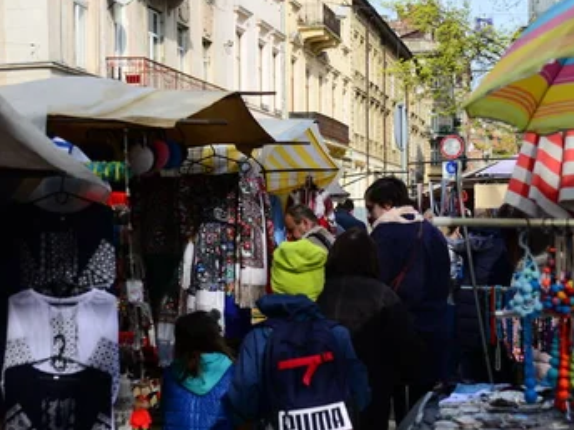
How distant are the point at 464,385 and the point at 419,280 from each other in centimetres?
170

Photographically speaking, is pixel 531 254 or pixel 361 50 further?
pixel 361 50

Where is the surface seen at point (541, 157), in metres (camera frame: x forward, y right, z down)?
(4.04, 1.08, -0.24)

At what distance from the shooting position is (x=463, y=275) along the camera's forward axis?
8.60 metres

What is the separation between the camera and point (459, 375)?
287 inches

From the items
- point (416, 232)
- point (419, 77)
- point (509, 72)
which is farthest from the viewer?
point (419, 77)

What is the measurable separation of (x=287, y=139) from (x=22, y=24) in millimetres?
10525

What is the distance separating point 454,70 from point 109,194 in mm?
19935

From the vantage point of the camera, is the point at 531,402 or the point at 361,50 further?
the point at 361,50

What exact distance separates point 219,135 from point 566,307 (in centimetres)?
365

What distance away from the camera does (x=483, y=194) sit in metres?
12.9

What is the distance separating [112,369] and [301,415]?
1338mm

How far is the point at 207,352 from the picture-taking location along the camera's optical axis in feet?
16.3

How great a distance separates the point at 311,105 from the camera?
38.2 metres

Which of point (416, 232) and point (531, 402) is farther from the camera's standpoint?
point (416, 232)

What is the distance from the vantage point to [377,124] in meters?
52.7

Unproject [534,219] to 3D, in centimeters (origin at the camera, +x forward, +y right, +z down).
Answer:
(376, 98, 2)

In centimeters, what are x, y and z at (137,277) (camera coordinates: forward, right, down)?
(592, -93, 39)

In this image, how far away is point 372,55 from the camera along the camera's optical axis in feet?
169

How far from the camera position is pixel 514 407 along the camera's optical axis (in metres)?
4.16

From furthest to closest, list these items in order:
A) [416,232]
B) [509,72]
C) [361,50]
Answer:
[361,50]
[416,232]
[509,72]

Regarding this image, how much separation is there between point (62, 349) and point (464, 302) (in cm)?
334

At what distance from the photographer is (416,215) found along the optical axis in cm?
653
